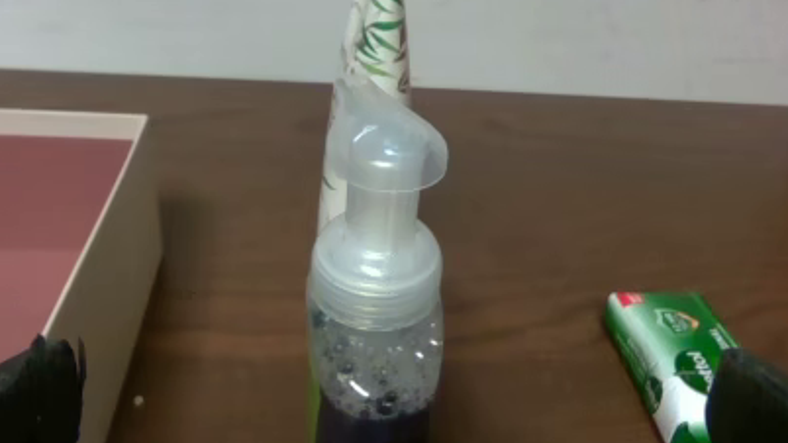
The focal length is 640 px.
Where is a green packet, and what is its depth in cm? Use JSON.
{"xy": [665, 330], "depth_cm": 32.0}
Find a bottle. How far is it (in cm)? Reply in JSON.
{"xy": [373, 283], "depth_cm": 18.4}
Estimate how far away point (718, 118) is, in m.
0.627
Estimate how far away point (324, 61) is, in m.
0.603
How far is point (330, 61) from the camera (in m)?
0.604
